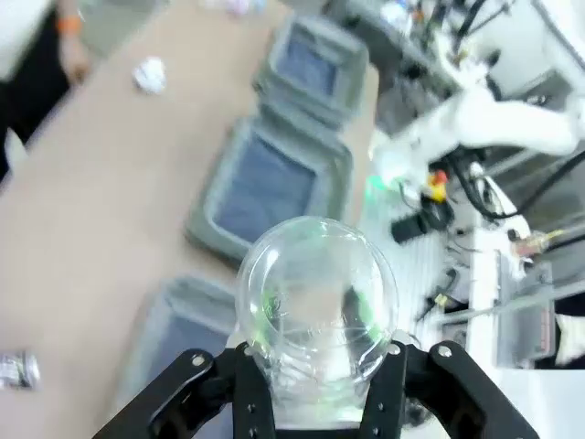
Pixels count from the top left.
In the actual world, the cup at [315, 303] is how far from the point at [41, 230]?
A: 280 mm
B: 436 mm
B
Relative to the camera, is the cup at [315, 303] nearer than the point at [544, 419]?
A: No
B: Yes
B
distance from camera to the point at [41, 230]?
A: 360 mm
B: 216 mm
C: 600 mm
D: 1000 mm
A
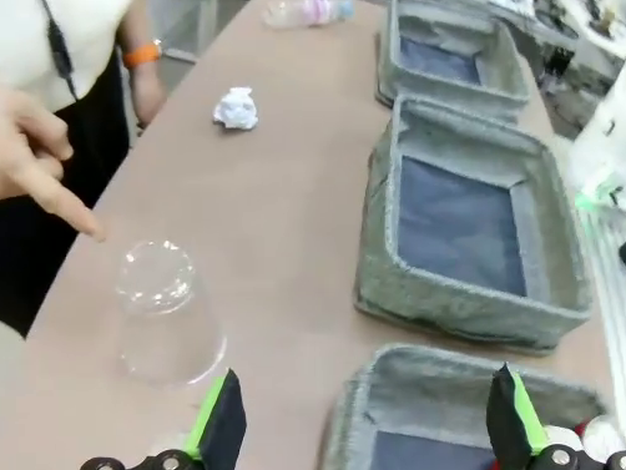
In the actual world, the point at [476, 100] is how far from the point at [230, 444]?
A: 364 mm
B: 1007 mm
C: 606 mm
C
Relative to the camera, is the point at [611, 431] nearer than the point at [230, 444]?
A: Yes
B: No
B
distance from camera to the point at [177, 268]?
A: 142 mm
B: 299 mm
B
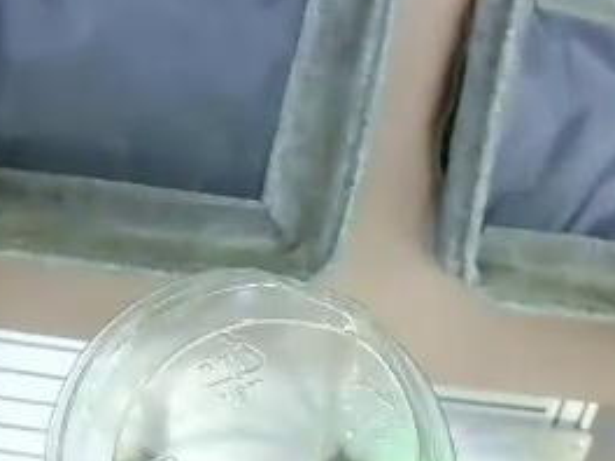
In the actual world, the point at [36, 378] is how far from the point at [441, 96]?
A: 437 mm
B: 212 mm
A
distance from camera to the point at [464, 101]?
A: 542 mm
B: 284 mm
A
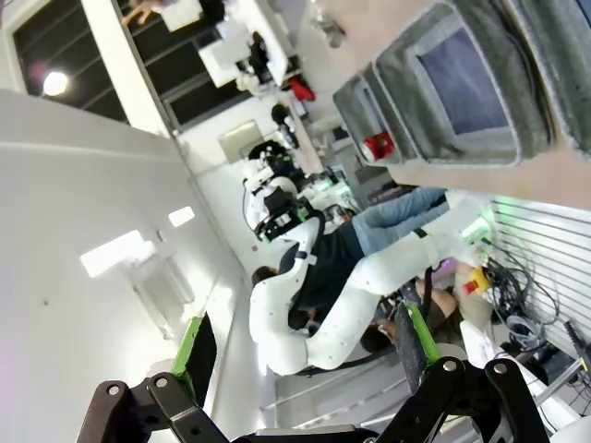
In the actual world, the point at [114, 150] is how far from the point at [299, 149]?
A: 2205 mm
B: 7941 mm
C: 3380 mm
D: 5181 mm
A
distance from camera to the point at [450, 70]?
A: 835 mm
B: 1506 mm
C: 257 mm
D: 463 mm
D
